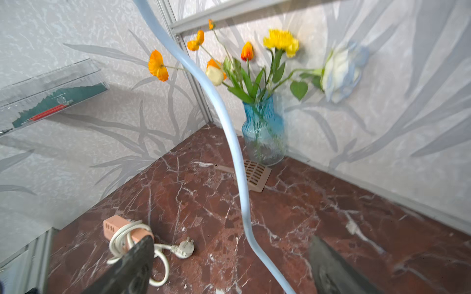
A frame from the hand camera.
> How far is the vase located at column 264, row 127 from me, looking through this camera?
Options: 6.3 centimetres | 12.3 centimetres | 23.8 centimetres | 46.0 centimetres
46.0 centimetres
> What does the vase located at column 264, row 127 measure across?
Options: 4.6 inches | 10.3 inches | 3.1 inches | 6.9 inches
4.6 inches
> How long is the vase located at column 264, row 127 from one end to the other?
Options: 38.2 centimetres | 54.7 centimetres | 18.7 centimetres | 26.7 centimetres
18.7 centimetres
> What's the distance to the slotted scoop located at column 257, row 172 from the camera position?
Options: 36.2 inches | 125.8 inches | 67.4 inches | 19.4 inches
19.4 inches
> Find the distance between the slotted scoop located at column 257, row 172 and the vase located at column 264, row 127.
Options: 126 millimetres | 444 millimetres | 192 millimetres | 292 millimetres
126 millimetres
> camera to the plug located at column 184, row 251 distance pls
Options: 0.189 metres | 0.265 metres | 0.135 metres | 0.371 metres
0.371 metres
